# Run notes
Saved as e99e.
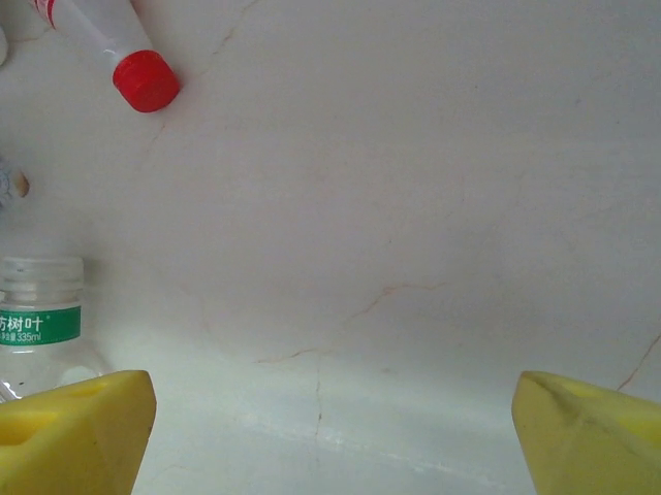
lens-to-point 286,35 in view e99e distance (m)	0.215
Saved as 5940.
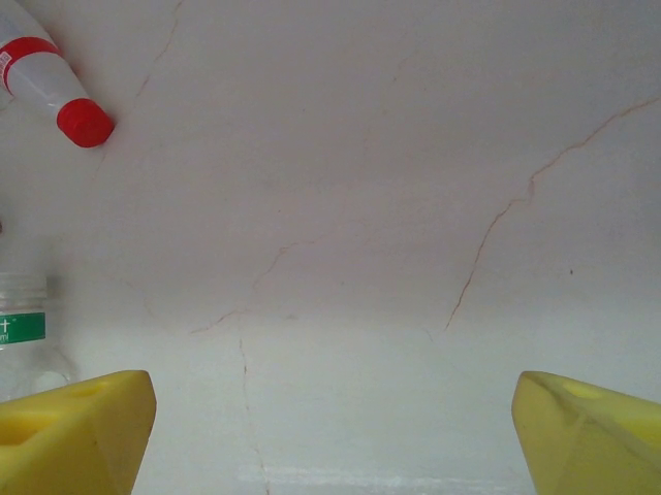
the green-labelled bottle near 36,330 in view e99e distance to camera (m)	0.218
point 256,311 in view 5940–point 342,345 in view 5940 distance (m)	0.057
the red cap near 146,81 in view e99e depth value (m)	0.214
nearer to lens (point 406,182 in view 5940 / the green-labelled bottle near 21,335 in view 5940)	point 406,182 in view 5940
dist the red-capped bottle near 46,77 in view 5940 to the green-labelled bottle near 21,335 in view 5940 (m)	0.176
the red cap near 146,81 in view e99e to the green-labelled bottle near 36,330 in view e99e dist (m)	0.147
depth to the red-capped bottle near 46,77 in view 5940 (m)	0.276
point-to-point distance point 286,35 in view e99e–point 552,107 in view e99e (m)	0.136
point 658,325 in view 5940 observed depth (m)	0.178
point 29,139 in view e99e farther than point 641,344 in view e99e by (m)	0.110
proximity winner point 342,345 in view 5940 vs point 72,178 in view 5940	point 342,345 in view 5940
